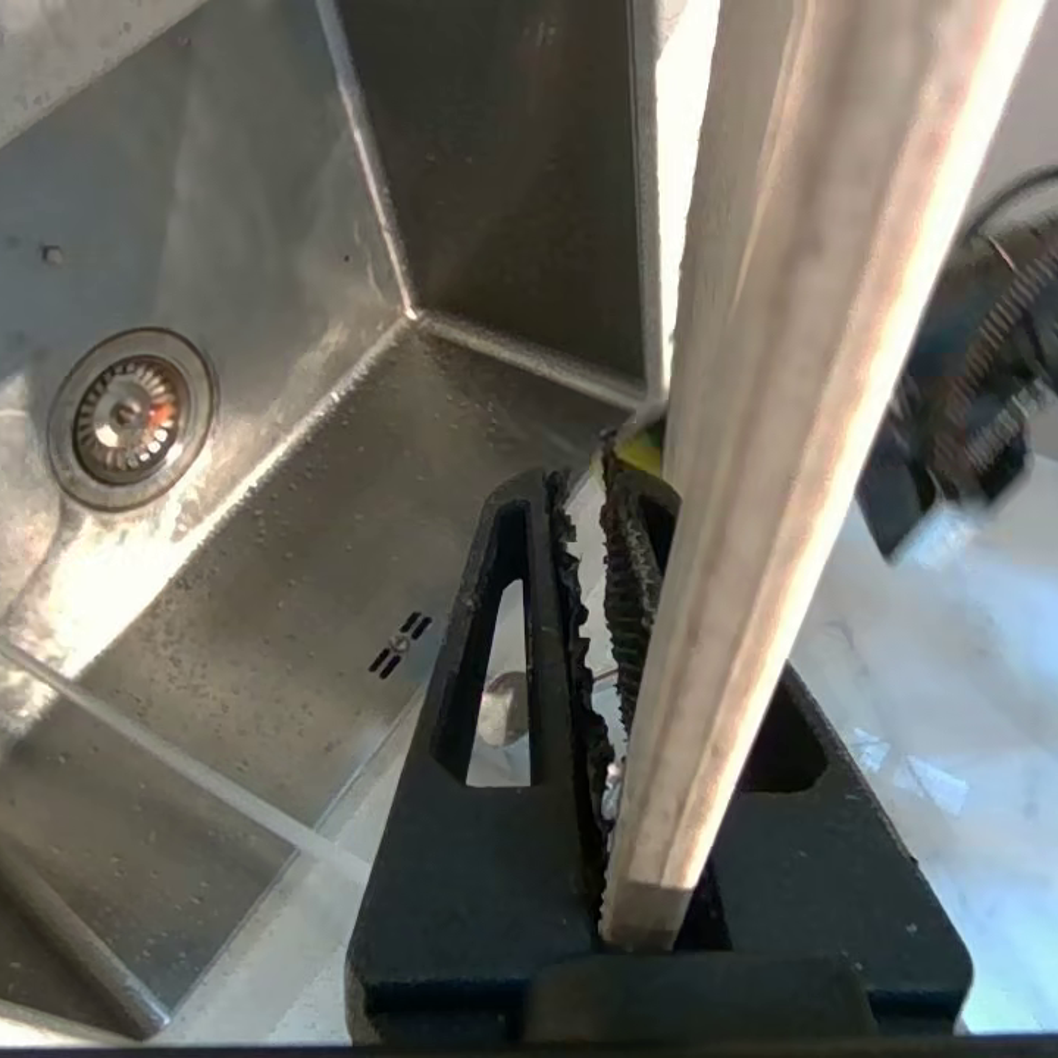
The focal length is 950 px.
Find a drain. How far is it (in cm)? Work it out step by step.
Pixel: (132, 409)
Edges: (71, 496), (189, 342)
Apparent size = √((189 − 71)² + (496 − 342)²) = 194 px
True size ≈ 11.6 cm
Distance = focal length × true size / apparent size = 950 × 11.6 / 194 = 56.8 cm
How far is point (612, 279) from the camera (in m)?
0.612
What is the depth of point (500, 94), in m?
0.543
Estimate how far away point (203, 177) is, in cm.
53.7
